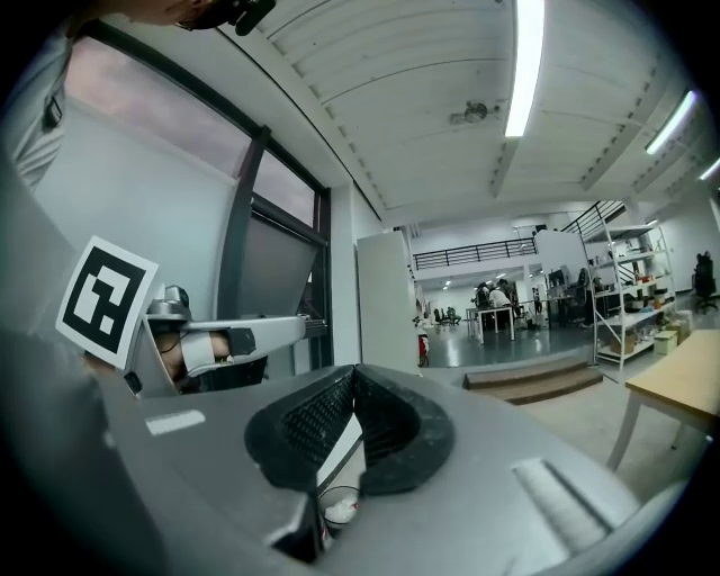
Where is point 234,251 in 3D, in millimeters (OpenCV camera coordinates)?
(-629, -160, 746)

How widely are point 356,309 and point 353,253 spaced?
495mm

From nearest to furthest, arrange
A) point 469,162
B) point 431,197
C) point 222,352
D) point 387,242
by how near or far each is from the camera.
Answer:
point 222,352 < point 387,242 < point 469,162 < point 431,197

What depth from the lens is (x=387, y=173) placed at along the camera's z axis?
1868 mm

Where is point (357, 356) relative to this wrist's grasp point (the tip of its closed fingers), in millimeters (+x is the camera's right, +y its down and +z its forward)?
(1, 549, 1215)

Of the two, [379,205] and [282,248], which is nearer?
[282,248]

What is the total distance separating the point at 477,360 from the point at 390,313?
1942 mm

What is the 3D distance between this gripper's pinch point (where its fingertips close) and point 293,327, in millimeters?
67

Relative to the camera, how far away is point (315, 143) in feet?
3.79

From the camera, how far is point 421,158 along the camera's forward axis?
159.5 cm

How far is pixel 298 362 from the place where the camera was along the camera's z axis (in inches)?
53.32

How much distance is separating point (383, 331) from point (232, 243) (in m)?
1.14

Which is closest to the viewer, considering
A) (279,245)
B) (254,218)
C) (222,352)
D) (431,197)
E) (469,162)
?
(222,352)

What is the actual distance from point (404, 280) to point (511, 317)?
10.325 ft

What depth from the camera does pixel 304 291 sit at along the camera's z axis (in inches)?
56.97

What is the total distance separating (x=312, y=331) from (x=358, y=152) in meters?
1.82

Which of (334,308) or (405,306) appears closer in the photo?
(405,306)

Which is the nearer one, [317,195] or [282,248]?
[282,248]

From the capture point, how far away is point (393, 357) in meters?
1.20

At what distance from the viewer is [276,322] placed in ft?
0.44

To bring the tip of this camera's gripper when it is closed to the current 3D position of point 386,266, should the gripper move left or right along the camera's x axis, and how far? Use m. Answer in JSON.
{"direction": "right", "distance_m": 0.233}

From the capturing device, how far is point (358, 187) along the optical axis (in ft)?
6.08

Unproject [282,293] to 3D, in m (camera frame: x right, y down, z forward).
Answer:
(-0.568, 0.078, 1.219)

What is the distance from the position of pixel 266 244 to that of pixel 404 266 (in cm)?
101.7

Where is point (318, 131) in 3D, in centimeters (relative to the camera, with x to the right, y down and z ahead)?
(-31.8, -124.2, 109.1)

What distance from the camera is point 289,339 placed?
141 mm

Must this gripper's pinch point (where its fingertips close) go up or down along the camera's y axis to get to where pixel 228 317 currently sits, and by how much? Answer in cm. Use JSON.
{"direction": "down", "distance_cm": 11.3}
